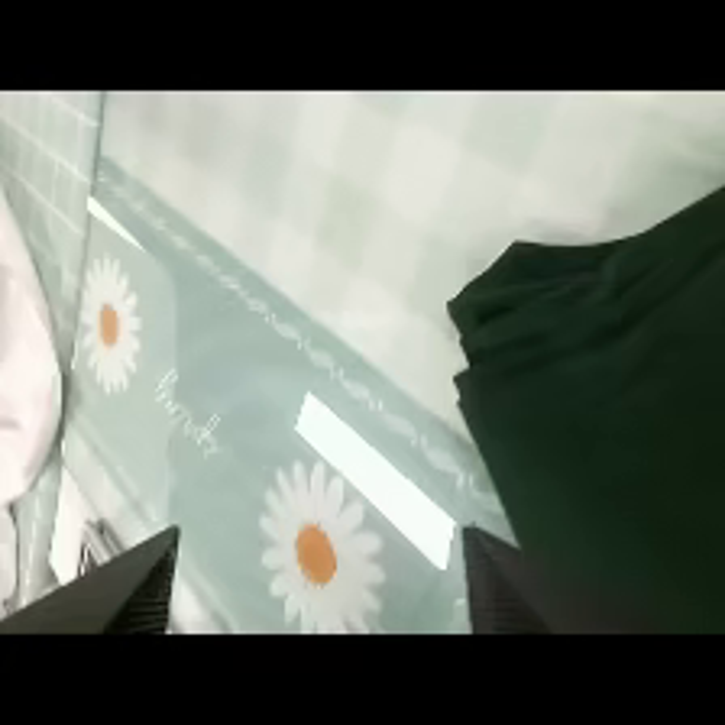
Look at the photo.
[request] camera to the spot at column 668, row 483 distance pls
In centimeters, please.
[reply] Approximately 24.1 cm.
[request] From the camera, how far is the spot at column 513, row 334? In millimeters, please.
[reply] 266 mm or so.
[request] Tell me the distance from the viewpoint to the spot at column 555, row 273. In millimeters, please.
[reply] 256 mm or so.
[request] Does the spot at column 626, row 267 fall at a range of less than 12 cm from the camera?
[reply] nope
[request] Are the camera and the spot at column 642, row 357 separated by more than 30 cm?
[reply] nope
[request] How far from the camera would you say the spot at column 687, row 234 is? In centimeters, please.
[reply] Close to 22.7 cm.
